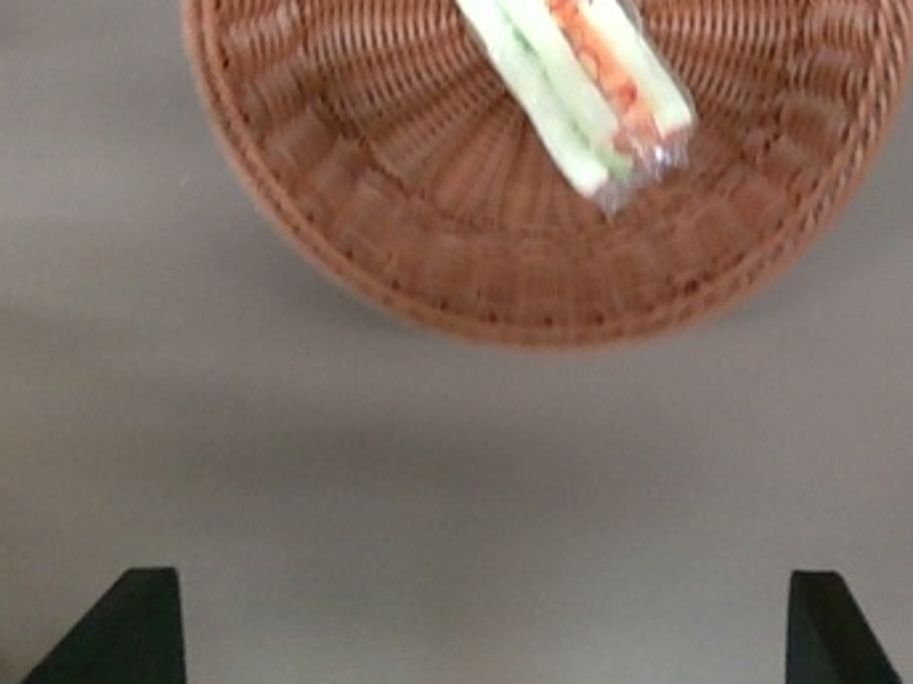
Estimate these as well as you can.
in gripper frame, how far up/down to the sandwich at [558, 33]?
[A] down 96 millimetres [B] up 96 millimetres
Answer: B
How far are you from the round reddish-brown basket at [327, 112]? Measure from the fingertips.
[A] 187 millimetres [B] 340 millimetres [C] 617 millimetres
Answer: B
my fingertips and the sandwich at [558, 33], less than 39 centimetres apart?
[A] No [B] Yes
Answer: B
